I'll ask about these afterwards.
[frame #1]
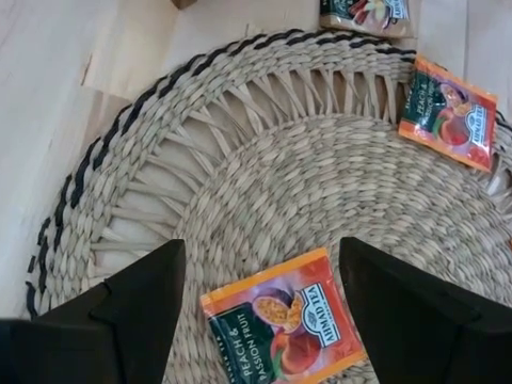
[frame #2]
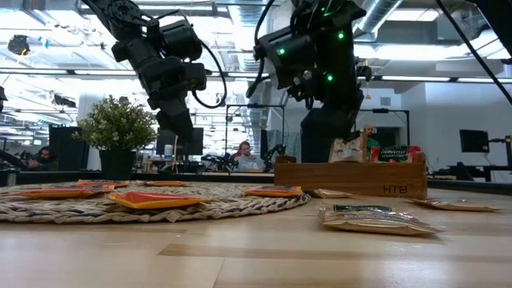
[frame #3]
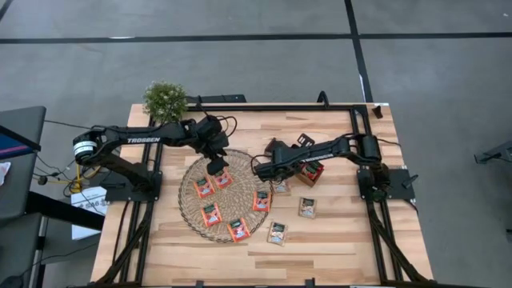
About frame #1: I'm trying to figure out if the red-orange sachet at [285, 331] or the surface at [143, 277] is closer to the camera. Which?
The surface at [143, 277].

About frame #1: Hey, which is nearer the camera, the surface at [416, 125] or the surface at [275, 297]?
The surface at [275, 297].

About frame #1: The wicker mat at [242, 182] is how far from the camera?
7.8 inches.

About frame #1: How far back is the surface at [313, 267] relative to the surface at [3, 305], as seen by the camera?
1.6 inches.

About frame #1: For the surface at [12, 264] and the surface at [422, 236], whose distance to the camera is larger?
The surface at [422, 236].

